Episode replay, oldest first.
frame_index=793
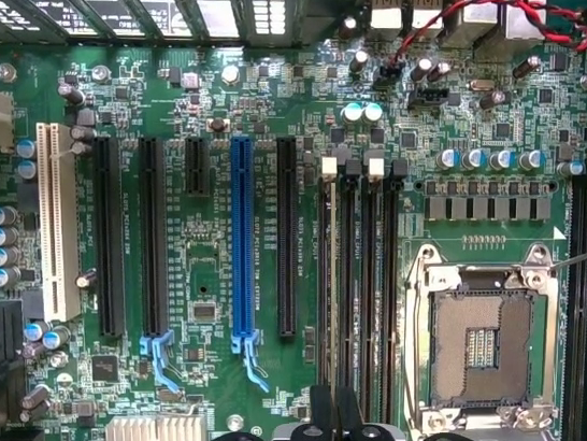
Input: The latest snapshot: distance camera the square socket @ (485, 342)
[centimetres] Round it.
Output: 21
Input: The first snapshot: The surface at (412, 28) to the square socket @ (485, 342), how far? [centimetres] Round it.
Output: 15
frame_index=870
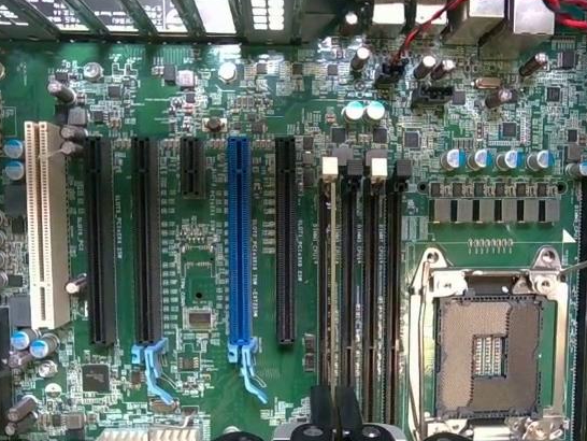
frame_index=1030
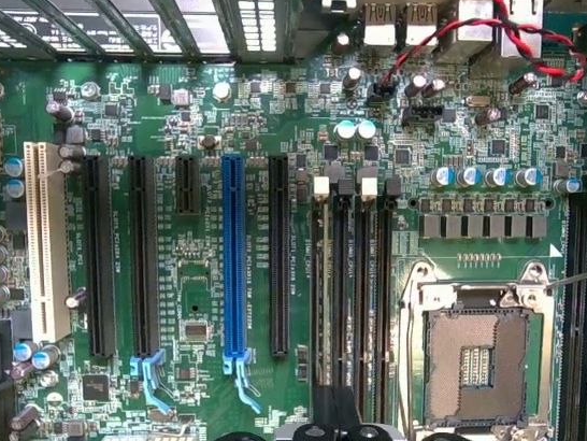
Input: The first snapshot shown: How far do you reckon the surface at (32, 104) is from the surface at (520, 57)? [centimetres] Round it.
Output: 23
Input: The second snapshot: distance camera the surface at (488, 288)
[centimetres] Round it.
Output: 20
